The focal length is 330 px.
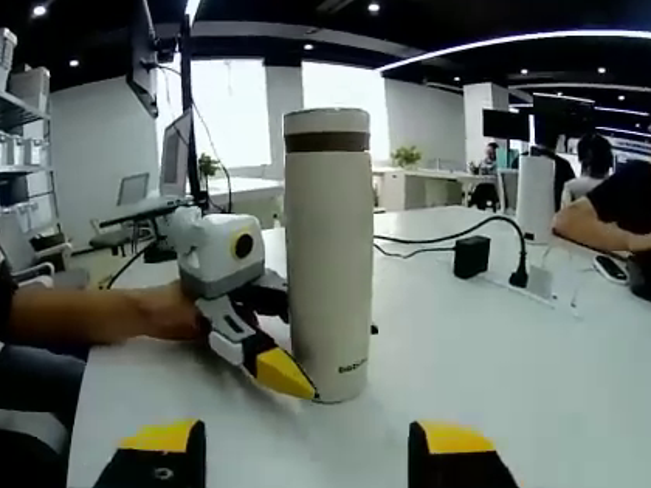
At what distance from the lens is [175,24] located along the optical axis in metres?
2.814

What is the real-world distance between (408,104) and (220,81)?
137.38 inches

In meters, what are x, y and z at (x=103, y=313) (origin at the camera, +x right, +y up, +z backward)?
(-0.256, -0.075, -0.307)

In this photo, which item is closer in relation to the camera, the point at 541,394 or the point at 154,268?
the point at 541,394

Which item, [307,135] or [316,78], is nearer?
[307,135]

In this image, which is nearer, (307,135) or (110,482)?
(110,482)

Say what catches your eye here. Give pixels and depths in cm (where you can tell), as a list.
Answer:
- power strip (537, 298): 40.9 cm
- table (595, 398)
- cup (327, 251): 21.5 cm

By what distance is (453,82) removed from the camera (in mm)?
5930

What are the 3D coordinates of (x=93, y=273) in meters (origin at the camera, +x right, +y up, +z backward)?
(-2.511, -0.263, -2.899)

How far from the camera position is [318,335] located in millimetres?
231

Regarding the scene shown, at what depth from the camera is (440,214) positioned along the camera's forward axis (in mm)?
1037

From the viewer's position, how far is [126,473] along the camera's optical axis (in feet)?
0.193

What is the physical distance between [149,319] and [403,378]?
0.872ft

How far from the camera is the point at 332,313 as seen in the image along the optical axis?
225 millimetres

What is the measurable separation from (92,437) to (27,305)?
23.5 centimetres

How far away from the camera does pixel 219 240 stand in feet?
0.865

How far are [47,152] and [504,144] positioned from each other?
520.9 cm

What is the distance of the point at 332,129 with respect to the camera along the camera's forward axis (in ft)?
0.637
